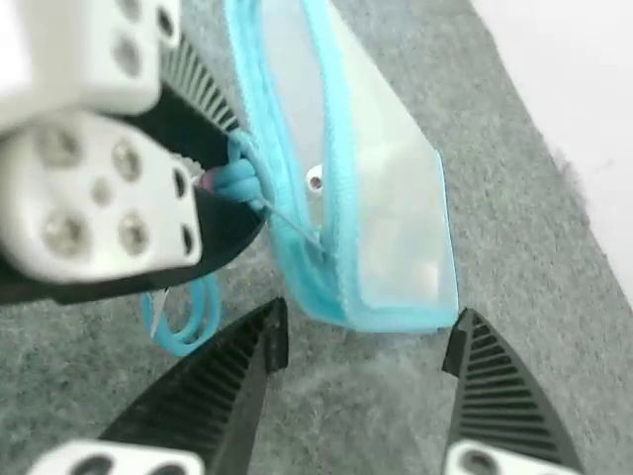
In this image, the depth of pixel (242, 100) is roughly 11 inches.
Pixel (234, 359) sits 4 inches from the camera.
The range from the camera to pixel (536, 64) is 14 inches.
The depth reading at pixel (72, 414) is 8 inches.
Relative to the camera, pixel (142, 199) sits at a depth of 3 inches.
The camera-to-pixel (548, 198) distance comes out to 14 inches.
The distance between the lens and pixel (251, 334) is 5 inches.
